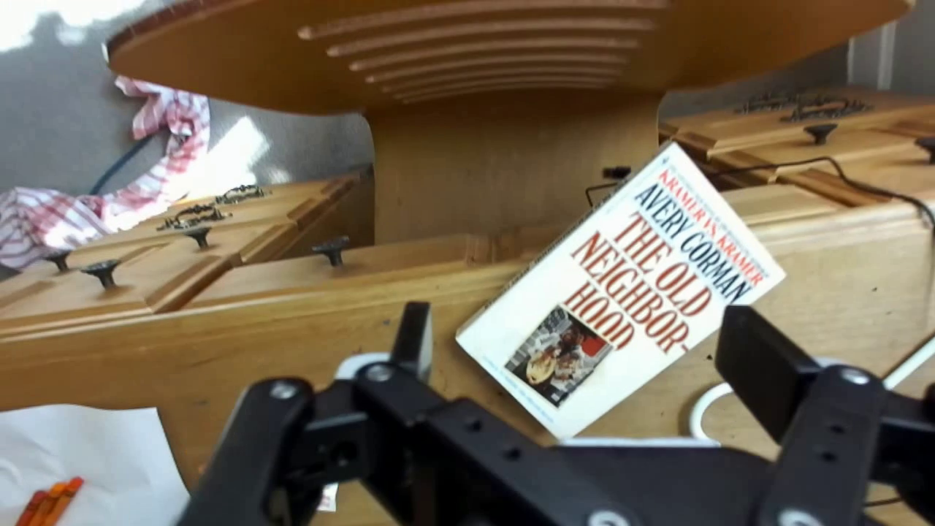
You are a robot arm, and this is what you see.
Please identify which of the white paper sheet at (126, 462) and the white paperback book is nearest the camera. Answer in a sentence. Looking at the white paper sheet at (126, 462) and the white paperback book, the camera sits closer to the white paperback book.
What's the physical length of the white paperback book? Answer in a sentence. Physically, the white paperback book is about 179 millimeters in length.
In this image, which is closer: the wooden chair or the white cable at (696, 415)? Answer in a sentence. Of the wooden chair and the white cable at (696, 415), the shallower in depth is the white cable.
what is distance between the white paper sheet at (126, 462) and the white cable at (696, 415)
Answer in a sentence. The white paper sheet at (126, 462) and the white cable at (696, 415) are 420 millimeters apart.
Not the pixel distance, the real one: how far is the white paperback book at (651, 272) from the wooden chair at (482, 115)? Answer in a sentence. Between the white paperback book at (651, 272) and the wooden chair at (482, 115), the distance is 391 millimeters.
